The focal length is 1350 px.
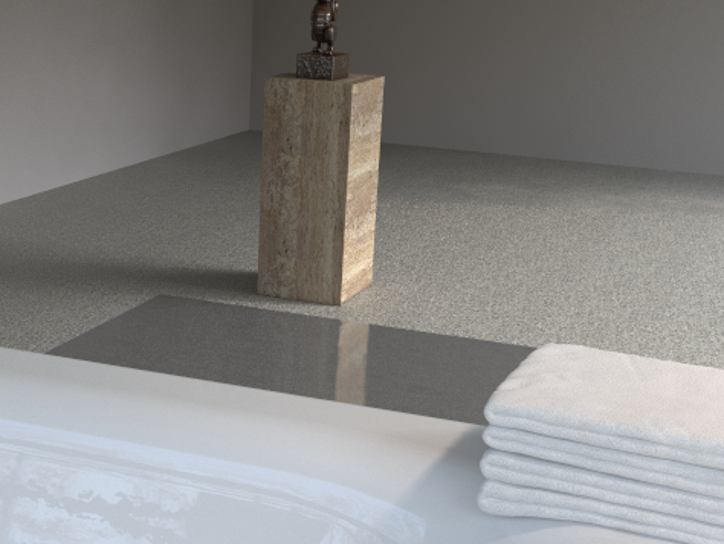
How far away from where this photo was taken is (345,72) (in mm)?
4376

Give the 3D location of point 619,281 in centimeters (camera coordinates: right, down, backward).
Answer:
(91, 4, -487)

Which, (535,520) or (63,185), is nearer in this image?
(535,520)

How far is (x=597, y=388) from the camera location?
1631 millimetres

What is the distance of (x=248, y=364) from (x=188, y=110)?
379 centimetres

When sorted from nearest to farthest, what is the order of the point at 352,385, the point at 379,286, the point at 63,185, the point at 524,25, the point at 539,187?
the point at 352,385 → the point at 379,286 → the point at 63,185 → the point at 539,187 → the point at 524,25

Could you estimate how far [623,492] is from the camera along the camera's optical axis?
60.2 inches

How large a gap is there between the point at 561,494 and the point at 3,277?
3244mm

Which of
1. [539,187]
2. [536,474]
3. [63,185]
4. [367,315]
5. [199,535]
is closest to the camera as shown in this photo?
[536,474]

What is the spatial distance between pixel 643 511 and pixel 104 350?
8.04ft

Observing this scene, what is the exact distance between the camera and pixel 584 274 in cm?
496

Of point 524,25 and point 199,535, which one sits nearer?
point 199,535

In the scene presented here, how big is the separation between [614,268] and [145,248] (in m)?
1.73

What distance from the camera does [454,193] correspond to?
6409 mm

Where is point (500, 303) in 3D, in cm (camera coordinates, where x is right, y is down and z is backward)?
(45, 11, -449)

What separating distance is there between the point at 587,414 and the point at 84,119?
5001mm

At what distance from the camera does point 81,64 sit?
6.13m

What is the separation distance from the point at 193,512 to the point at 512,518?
1.45ft

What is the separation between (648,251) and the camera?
539 centimetres

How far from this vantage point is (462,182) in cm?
670

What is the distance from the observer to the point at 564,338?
412 cm

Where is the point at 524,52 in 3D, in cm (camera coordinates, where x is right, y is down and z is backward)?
(88, -118, -752)

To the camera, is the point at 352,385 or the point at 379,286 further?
the point at 379,286
